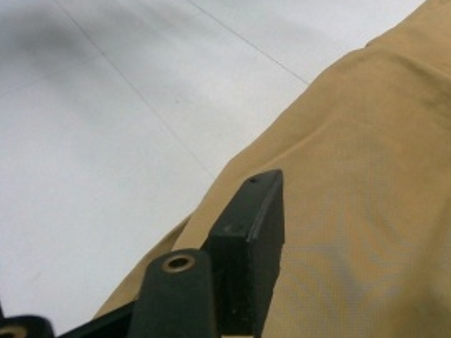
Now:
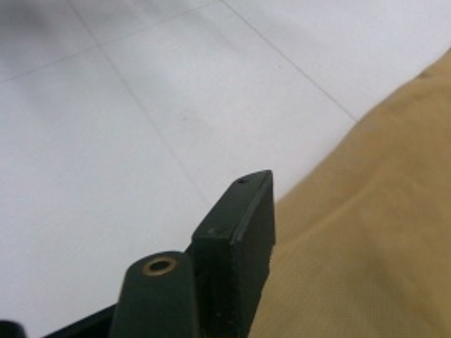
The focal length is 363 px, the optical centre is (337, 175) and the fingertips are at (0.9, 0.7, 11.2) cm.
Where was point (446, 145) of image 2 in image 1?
[386, 93]
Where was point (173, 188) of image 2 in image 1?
[172, 154]
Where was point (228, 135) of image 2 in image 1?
[215, 111]
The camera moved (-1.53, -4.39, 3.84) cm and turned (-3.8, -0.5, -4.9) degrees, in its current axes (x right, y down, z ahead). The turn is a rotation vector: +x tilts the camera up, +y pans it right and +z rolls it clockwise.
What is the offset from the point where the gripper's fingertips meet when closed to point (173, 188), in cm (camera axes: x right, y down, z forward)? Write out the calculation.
Same point in image 1: (172, 154)
Lens distortion: small
With the camera's turn undone = (172, 154) rotated by (3.8, 0.5, 4.9) degrees = (178, 116)
Disparity in y = 116 - 188 = -72 px
Pixels from centre = 116 - 175 = -59 px
Depth = (focal length × move down - pixels from centre × move ahead) / disparity = (363 × (-4.39) - (-59) × 3.84) / (-72) = (-1593.57 - (-226.56)) / (-72) = -1367.01 / (-72) = 19.0 cm
Right of the camera = (x - centre x) × depth / focal length = (173 - 337) × 19.0 / 363 = -8.6 cm
Down from the camera = (y - centre y) × depth / focal length = (188 - 175) × 19.0 / 363 = 0.7 cm
From the fingertips = (right, down, depth) - fingertips = (-8.6, 0.7, 19.0) - (0.9, 0.7, 11.2) = (-9.5, 0.0, 7.8) cm
Between the fingers? no
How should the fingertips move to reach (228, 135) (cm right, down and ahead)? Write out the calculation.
Same point in image 1: (215, 111)
Lens distortion: small
With the camera's turn undone = (215, 111) rotated by (3.8, 0.5, 4.9) degrees = (224, 76)
Disparity in y = 76 - 135 = -59 px
Pixels from centre = 76 - 175 = -99 px
Depth = (focal length × move down - pixels from centre × move ahead) / disparity = (363 × (-4.39) - (-99) × 3.84) / (-59) = (-1593.57 - (-380.16)) / (-59) = -1213.41 / (-59) = 20.6 cm
Right of the camera = (x - centre x) × depth / focal length = (228 - 337) × 20.6 / 363 = -6.2 cm
Down from the camera = (y - centre y) × depth / focal length = (135 - 175) × 20.6 / 363 = -2.3 cm
From the fingertips = (right, down, depth) - fingertips = (-6.2, -2.3, 20.6) - (0.9, 0.7, 11.2) = (-7.1, -3.0, 9.4) cm
Between the fingers? no
